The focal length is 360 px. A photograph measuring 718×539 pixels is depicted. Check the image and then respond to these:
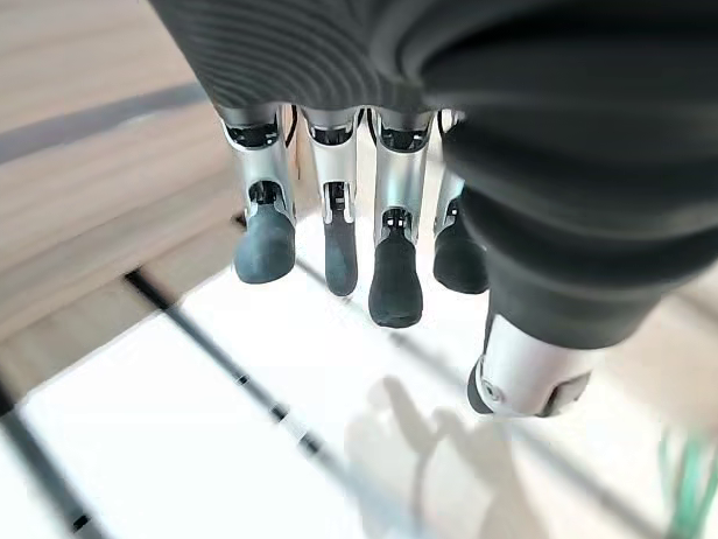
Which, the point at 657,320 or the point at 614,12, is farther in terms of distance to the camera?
the point at 657,320

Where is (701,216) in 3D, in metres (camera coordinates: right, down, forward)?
(0.045, -0.007, 0.048)

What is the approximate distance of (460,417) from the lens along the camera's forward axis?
177 millimetres

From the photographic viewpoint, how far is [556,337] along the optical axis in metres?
0.066

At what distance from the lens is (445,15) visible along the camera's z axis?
0.159 feet

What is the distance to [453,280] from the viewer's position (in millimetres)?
107

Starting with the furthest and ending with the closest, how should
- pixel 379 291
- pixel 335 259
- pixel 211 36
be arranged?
pixel 335 259, pixel 379 291, pixel 211 36

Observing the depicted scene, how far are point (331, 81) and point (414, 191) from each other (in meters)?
0.077

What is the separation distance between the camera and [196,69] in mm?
77

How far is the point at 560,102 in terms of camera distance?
4.7 centimetres

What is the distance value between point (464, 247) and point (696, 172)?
0.202 feet

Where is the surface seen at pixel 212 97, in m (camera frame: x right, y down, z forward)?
(-0.034, -0.040, 0.089)

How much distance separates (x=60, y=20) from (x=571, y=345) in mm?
206

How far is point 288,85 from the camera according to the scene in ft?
0.255

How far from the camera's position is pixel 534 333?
0.222 feet

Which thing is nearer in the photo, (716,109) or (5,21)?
(716,109)

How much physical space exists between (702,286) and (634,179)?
0.175m

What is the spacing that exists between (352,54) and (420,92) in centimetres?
1.3

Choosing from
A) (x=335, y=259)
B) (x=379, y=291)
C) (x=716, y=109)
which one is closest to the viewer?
(x=716, y=109)

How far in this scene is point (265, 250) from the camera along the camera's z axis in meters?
0.105

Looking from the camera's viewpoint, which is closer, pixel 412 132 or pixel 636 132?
pixel 636 132

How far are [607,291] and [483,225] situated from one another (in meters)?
0.022

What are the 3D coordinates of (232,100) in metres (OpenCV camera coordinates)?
(-0.028, -0.038, 0.087)
